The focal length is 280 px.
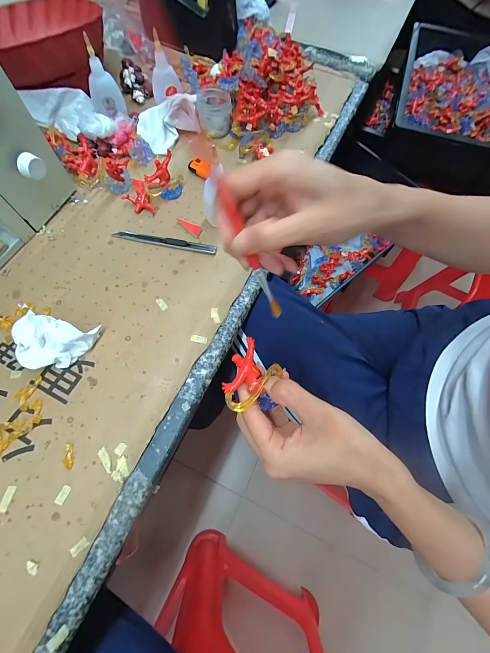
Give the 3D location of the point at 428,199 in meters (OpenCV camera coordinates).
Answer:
(0.139, -0.097, 0.214)

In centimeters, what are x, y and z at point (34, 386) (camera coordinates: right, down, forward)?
(-22.4, 6.3, 30.0)

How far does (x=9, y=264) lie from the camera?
358mm

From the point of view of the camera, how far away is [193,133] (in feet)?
1.51

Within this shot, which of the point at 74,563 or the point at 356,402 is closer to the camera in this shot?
the point at 74,563

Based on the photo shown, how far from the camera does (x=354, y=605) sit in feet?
5.09

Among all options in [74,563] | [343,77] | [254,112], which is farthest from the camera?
[343,77]

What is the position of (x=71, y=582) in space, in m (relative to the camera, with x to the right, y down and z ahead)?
(-0.148, 0.220, 0.242)

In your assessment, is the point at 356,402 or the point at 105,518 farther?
the point at 356,402

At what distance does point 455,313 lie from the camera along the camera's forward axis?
442 mm

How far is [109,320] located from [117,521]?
0.670ft

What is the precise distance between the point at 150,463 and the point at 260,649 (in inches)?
33.14

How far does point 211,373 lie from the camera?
32.0cm

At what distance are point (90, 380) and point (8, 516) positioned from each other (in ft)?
0.43

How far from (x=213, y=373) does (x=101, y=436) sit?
0.417 ft

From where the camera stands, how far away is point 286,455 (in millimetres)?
198

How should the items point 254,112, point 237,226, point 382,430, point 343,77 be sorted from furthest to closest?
1. point 343,77
2. point 254,112
3. point 382,430
4. point 237,226

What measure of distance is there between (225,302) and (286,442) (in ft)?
0.62

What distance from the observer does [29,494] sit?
10.33 inches

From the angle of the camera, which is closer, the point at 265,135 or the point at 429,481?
the point at 429,481

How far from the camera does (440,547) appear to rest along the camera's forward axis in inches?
8.49

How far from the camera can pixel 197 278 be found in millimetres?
356

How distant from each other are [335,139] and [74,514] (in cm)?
62.4
